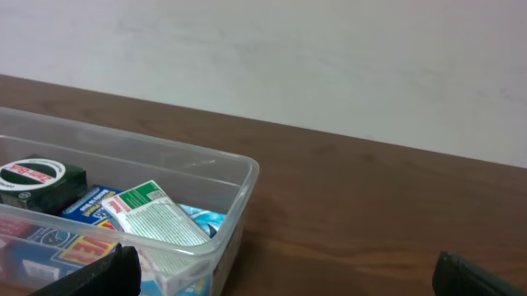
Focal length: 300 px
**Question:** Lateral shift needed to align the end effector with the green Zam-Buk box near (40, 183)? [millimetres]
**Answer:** For the green Zam-Buk box near (40, 183): 225 mm left.

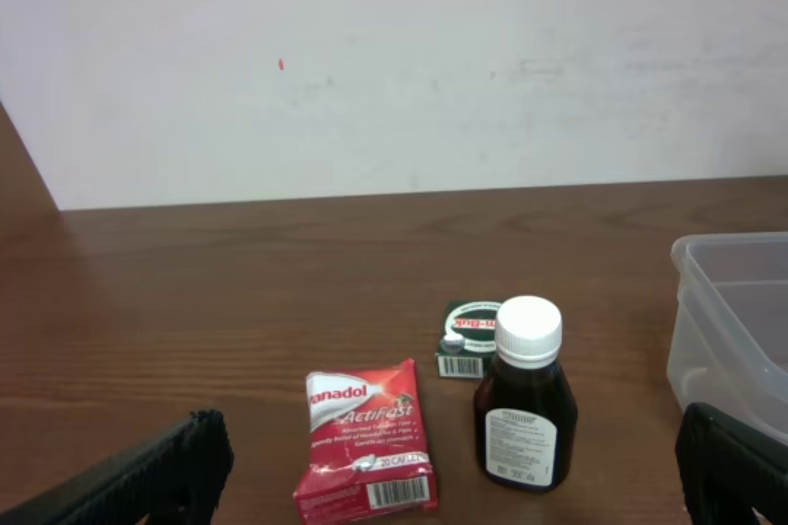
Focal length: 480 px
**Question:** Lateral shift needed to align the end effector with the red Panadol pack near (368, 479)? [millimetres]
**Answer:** For the red Panadol pack near (368, 479): 36 mm left.

